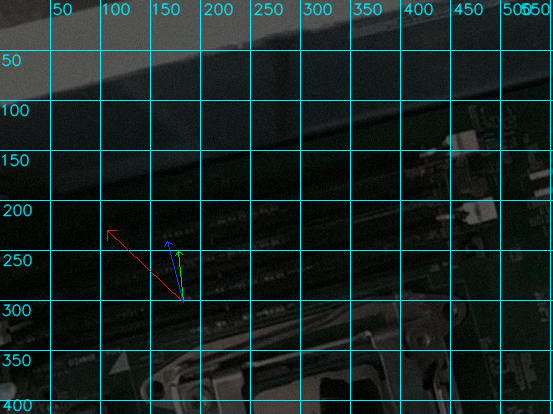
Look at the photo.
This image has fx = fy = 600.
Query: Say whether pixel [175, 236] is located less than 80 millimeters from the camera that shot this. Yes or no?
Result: no
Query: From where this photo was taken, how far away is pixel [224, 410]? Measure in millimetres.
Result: 182 millimeters
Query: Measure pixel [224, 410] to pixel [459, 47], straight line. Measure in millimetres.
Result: 124 millimeters
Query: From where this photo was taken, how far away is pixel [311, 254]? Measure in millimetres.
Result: 187 millimeters
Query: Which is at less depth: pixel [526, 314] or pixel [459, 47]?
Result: pixel [459, 47]
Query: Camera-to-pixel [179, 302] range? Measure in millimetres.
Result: 189 millimeters
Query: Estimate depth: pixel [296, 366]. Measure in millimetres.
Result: 186 millimeters
